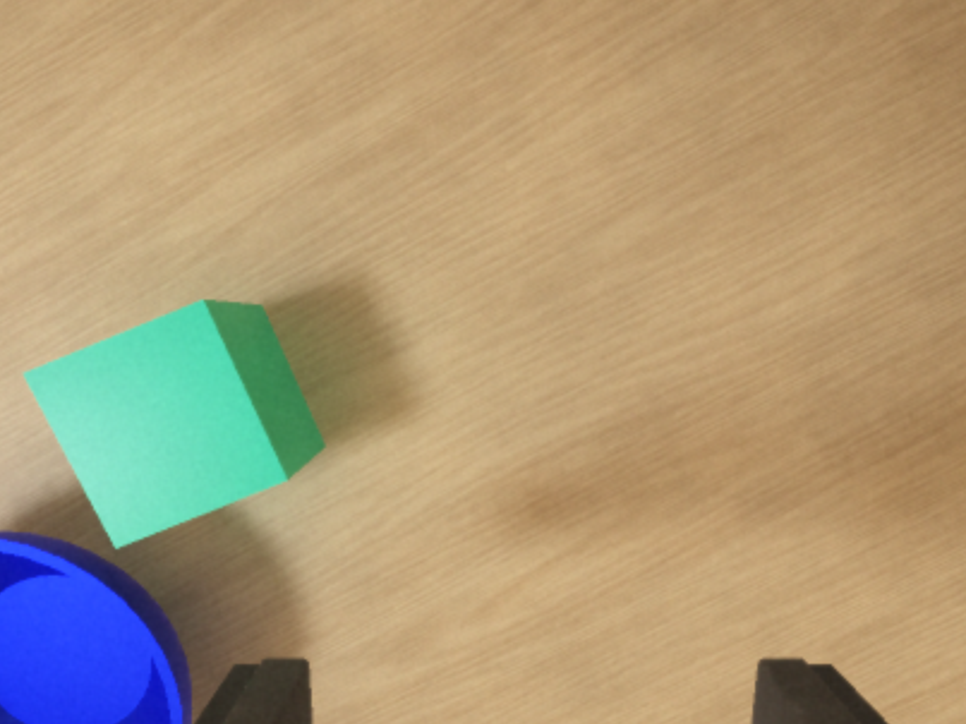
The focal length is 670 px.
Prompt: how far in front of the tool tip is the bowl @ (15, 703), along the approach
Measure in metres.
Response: Approx. 0.069 m.

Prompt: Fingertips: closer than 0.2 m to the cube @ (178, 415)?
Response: Yes.

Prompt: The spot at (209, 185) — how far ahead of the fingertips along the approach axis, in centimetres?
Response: Approx. 8.0 cm.

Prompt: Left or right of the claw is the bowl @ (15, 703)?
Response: Left.

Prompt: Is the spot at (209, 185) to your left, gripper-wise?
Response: Yes.

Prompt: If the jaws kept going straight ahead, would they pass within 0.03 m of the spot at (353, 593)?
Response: No.

